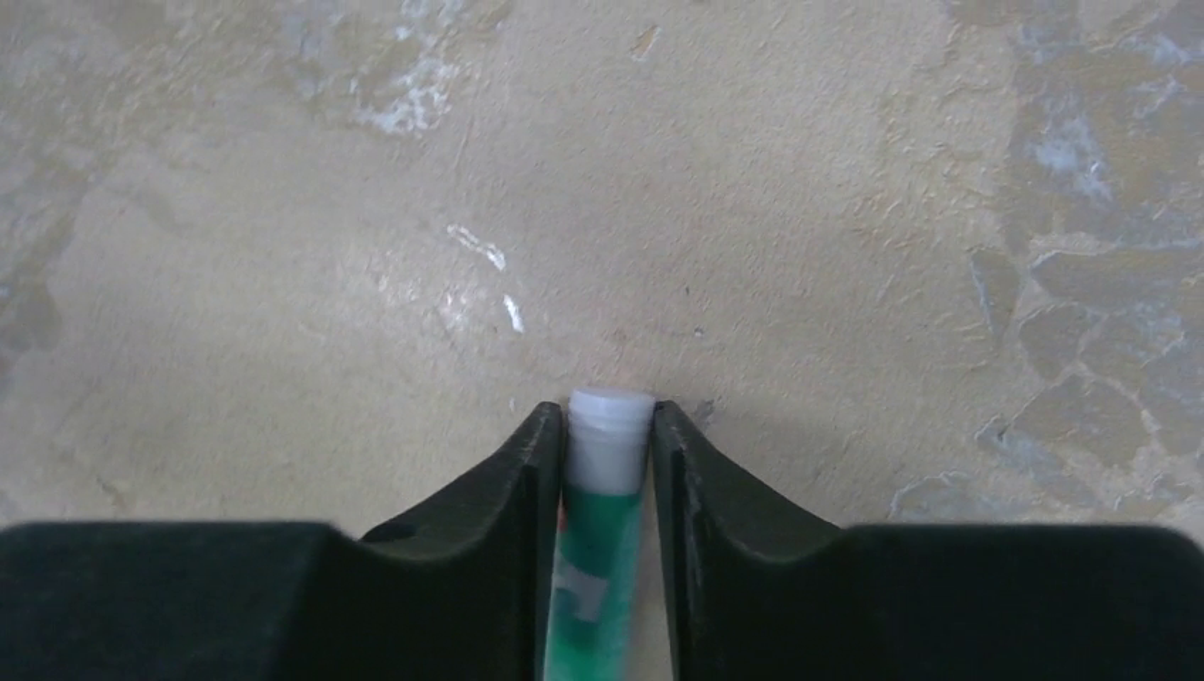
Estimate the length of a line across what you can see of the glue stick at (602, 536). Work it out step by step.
Real span ≈ 1.8 cm
Edges: (559, 532), (638, 540)
Apparent span = √((638 - 559)² + (540 - 532)²) = 79 px
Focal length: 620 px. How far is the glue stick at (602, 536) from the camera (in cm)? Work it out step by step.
Distance from the camera = focal length × real span / apparent span = 620 × 1.8 / 79 = 14.1 cm
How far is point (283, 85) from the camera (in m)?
0.154
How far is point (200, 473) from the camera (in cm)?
16.1
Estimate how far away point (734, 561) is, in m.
0.075
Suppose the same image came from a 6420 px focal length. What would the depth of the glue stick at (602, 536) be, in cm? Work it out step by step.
Distance from the camera = focal length × real span / apparent span = 6420 × 1.8 / 79 = 146.3 cm
